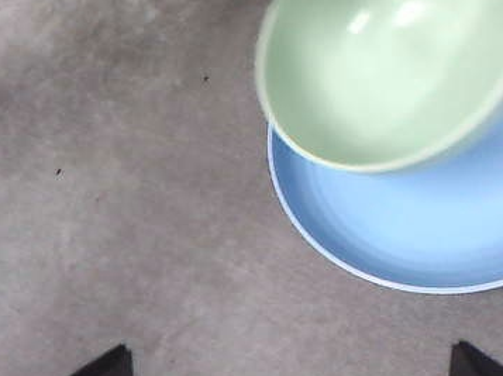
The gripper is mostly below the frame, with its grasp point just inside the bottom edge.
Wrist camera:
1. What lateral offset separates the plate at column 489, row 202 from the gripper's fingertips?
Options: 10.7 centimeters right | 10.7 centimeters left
10.7 centimeters right
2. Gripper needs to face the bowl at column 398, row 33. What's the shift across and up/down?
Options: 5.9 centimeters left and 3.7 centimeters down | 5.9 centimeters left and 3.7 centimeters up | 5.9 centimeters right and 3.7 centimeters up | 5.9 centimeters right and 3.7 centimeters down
5.9 centimeters right and 3.7 centimeters up
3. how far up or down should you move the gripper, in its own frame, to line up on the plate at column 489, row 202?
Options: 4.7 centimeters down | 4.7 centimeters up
4.7 centimeters down
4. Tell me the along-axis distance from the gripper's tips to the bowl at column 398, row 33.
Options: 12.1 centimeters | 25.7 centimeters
25.7 centimeters
